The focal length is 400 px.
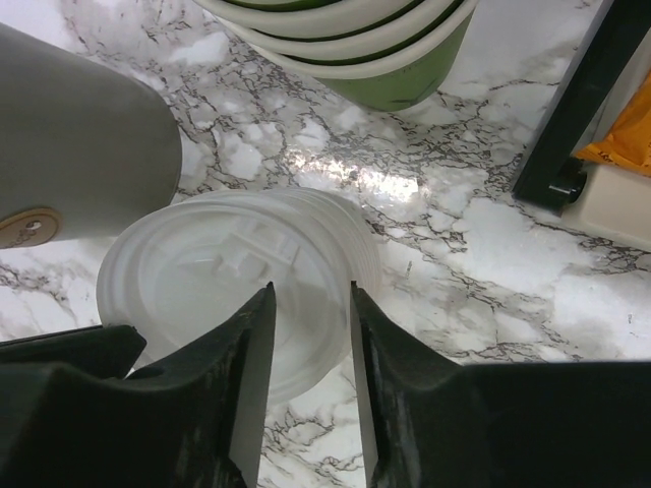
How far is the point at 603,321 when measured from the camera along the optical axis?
7.75 inches

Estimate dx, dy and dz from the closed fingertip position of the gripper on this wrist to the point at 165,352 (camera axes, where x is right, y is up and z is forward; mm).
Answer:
(-62, -24, 16)

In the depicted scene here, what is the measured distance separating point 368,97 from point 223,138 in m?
0.12

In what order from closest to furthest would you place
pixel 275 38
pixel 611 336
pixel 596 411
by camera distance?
pixel 596 411 → pixel 275 38 → pixel 611 336

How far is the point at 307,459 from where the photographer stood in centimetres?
24.7

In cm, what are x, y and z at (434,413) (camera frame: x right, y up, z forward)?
(1.2, -1.9, 4.5)

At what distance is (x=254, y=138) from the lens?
23.8 centimetres

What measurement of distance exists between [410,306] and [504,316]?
0.05 m

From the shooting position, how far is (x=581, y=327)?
0.20m

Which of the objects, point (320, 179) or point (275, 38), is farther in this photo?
point (320, 179)

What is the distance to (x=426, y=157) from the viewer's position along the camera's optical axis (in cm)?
21.3

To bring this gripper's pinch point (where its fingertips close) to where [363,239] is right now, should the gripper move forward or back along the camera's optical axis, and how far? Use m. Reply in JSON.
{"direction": "forward", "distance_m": 0.057}

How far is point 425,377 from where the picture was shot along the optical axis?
0.07 metres

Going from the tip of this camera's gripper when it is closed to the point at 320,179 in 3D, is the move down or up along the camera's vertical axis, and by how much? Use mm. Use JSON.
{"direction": "up", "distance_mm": 58}

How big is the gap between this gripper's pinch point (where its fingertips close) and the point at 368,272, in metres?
0.06

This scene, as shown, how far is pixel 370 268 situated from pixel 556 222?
96mm

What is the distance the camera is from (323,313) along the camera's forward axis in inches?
6.13

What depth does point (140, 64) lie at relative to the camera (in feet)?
0.83

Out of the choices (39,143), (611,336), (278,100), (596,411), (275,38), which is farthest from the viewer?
(278,100)

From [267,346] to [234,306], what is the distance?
3.8cm

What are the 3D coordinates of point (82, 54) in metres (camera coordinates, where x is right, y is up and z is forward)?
(-0.165, 0.129, 0.266)

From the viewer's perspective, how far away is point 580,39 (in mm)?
189

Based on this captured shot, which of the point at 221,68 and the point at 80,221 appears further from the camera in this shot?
the point at 221,68

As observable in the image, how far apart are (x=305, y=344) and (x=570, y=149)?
0.13 metres

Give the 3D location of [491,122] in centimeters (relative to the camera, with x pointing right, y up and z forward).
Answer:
(8.4, 6.3, 20.3)

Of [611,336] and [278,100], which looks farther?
[278,100]

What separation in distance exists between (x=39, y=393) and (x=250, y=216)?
120 mm
